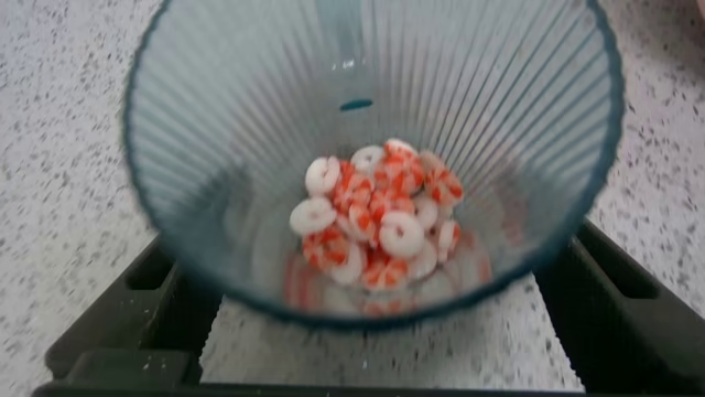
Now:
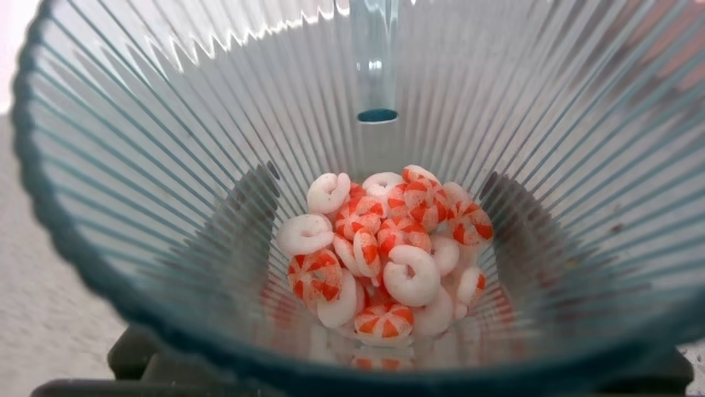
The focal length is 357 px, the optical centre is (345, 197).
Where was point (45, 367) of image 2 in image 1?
out of view
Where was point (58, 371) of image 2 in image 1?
out of view
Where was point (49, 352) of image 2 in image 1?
out of view
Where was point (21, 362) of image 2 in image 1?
out of view
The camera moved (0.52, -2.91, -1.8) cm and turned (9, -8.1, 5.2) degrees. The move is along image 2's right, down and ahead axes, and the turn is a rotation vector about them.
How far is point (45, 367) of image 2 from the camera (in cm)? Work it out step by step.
In image 1: out of view, so can't triangulate
Estimated depth: about 22.2 cm
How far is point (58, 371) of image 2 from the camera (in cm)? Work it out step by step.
In image 1: out of view, so can't triangulate
Estimated depth: about 21.8 cm
